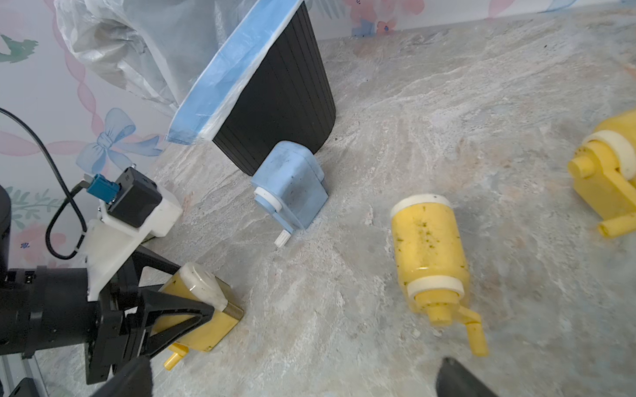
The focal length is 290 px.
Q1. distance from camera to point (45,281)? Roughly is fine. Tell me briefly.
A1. Somewhere near 20 cm.

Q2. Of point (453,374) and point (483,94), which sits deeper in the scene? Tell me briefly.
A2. Point (483,94), I'd say.

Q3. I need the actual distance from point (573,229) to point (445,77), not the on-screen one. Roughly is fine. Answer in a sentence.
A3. It's about 24 cm.

